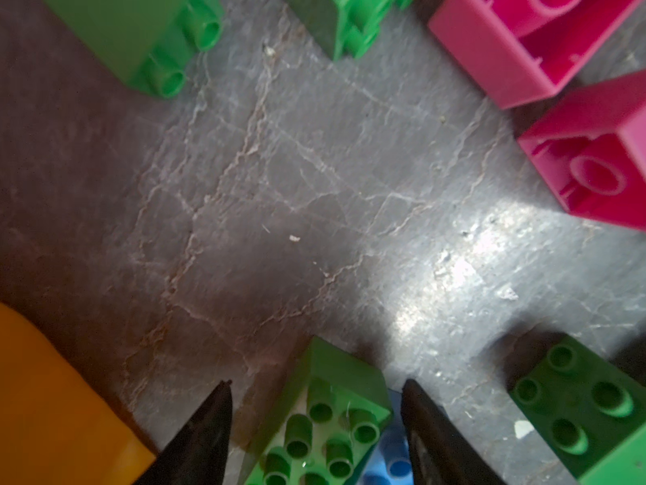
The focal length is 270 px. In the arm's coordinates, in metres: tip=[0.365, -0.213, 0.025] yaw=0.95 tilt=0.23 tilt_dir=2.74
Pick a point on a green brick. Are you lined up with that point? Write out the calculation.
Green brick: pixel (322, 419)
Going straight down, the gripper lands at: (314, 398)
Error right in the image ≈ 0.002 m
Error up in the image ≈ 0.002 m
Image right, in the arm's axes = (cos(yaw), sin(yaw)) = (cos(0.95), sin(0.95)) = (0.582, 0.813)
Image up, in the arm's axes = (-sin(yaw), cos(yaw)) = (-0.813, 0.582)
Move = error right × image right + error up × image up = 0.002 × (0.582, 0.813) + 0.002 × (-0.813, 0.582) = (0.000, 0.003) m
Target = tip + move = (0.365, -0.213) + (0.000, 0.003) = (0.365, -0.210) m
Distance to move = √(0.000² + 0.003²) = 0.003 m
Lined up (within 0.02 m)? 0.003 < 0.02, so yes
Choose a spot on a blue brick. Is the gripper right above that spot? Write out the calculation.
Blue brick: pixel (389, 463)
Going straight down, the gripper lands at: (314, 398)
Error right in the image ≈ 0.026 m
Error up in the image ≈ -0.019 m
Image right, in the arm's axes = (cos(yaw), sin(yaw)) = (cos(0.95), sin(0.95)) = (0.582, 0.813)
Image up, in the arm's axes = (-sin(yaw), cos(yaw)) = (-0.813, 0.582)
Move = error right × image right + error up × image up = 0.026 × (0.582, 0.813) + (-0.019) × (-0.813, 0.582) = (0.031, 0.010) m
Target = tip + move = (0.365, -0.213) + (0.031, 0.010) = (0.396, -0.203) m
Distance to move = √(0.031² + 0.010²) = 0.033 m
Lined up (within 0.02 m)? 0.033 ≥ 0.02, so no
